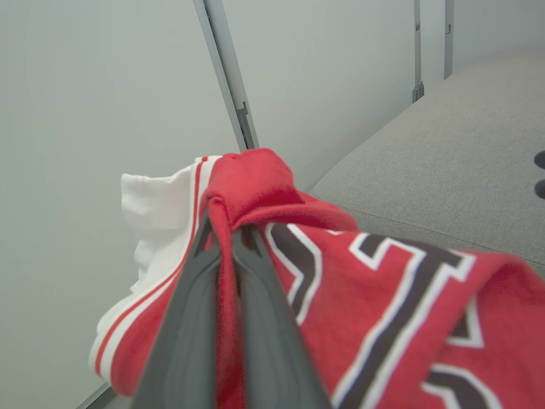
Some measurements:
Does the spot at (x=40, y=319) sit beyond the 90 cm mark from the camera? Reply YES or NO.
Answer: NO
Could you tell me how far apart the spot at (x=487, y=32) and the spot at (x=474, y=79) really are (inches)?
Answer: It comes to 24 in.
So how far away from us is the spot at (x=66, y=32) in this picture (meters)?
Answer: Estimated at 0.41 m.
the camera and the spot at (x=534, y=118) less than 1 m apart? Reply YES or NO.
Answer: YES
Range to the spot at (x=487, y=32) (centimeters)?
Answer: 118 cm, roughly.
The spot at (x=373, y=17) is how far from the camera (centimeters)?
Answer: Roughly 106 cm.
